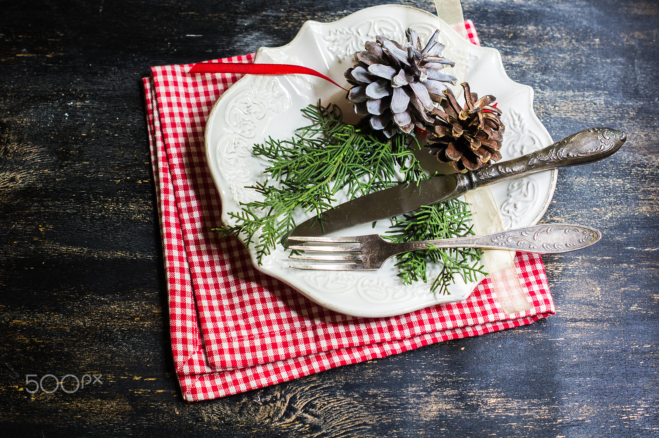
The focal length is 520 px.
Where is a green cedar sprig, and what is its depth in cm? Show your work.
Pixel: (358, 174)
Edges: (253, 152), (479, 251)
Span in pixels = √((479 − 253)² + (251 − 152)²) = 247 px
Actual span ≈ 15.4 cm
Distance = focal length × actual span ÷ span in pixels = 520 × 15.4 ÷ 247 = 32.4 cm
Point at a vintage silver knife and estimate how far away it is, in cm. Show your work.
Pixel: (463, 183)
Edges: (286, 241), (626, 135)
Span in pixels = √((626 − 286)² + (241 − 135)²) = 356 px
Actual span ≈ 22.2 cm
Distance = focal length × actual span ÷ span in pixels = 520 × 22.2 ÷ 356 = 32.4 cm
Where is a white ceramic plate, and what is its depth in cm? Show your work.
Pixel: (285, 115)
Edges: (206, 128), (553, 171)
Span in pixels = √((553 − 206)² + (171 − 128)²) = 350 px
Actual span ≈ 22.8 cm
Distance = focal length × actual span ÷ span in pixels = 520 × 22.8 ÷ 350 = 33.9 cm
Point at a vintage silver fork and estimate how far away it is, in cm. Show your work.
Pixel: (385, 250)
Edges: (290, 255), (599, 234)
Span in pixels = √((599 − 290)² + (255 − 234)²) = 310 px
Actual span ≈ 19.0 cm
Distance = focal length × actual span ÷ span in pixels = 520 × 19.0 ÷ 310 = 31.9 cm
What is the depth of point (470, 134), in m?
0.31
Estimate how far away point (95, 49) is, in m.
0.39
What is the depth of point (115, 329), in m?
0.33
